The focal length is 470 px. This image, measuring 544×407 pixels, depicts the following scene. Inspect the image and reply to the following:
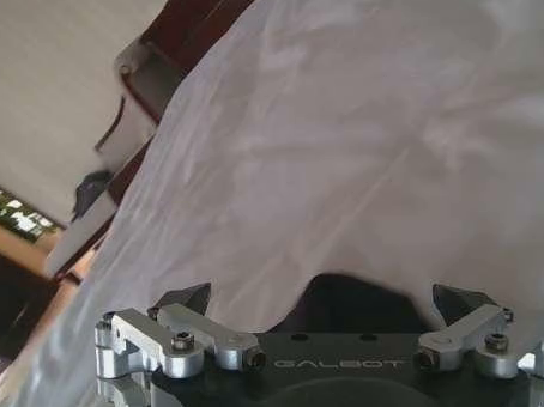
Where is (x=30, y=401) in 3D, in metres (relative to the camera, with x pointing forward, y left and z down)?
(0.577, 0.284, 0.234)

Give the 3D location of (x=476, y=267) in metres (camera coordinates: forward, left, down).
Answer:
(0.202, -0.090, 0.028)

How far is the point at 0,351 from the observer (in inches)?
169.57

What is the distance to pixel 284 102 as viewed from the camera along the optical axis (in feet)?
1.730

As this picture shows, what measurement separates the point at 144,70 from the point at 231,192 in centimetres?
273.4

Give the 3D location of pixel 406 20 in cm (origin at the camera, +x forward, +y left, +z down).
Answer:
(41.9, -12.4, -16.8)

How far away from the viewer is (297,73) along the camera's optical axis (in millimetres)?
559

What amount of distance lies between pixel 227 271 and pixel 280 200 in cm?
7.3

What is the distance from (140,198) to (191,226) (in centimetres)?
39.6

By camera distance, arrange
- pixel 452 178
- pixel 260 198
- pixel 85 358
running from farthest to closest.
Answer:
pixel 85 358, pixel 260 198, pixel 452 178

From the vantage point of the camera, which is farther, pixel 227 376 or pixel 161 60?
pixel 161 60

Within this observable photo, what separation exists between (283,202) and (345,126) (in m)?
0.082

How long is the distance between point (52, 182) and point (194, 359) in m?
4.434

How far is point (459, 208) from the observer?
230mm

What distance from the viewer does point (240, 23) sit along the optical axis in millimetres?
1306

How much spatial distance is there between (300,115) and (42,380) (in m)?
0.444

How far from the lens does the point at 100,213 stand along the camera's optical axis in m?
3.472

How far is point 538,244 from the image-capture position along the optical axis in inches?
7.21

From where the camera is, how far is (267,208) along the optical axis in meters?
0.404

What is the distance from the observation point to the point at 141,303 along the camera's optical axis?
478 mm

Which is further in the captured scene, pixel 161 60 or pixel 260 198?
pixel 161 60

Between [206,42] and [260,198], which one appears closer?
[260,198]

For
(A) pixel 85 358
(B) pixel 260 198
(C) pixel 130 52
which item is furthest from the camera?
(C) pixel 130 52
